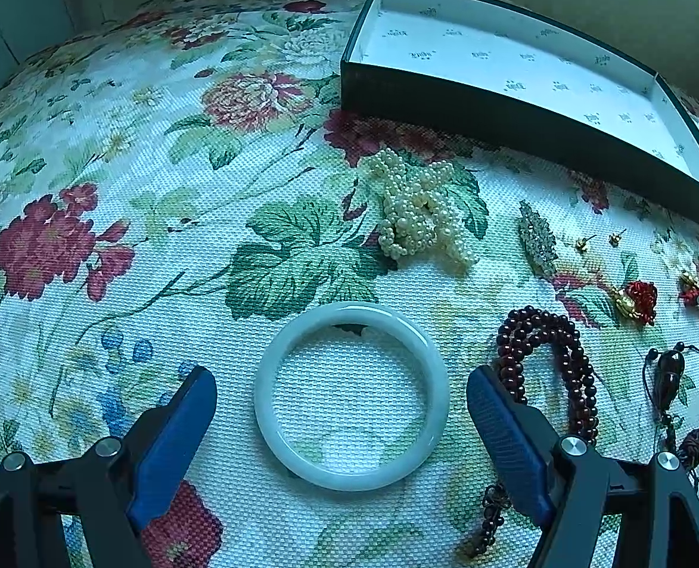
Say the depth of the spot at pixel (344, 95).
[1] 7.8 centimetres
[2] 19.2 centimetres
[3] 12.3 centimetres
[2]
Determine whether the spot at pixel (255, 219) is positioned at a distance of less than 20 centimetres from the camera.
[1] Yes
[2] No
[1]
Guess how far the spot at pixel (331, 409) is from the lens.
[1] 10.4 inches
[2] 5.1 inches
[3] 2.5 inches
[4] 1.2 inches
[2]
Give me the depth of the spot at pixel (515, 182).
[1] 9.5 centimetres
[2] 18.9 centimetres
[2]
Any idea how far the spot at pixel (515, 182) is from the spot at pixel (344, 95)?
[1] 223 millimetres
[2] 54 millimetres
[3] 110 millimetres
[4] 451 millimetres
[3]
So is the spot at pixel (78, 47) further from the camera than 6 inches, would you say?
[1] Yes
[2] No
[1]
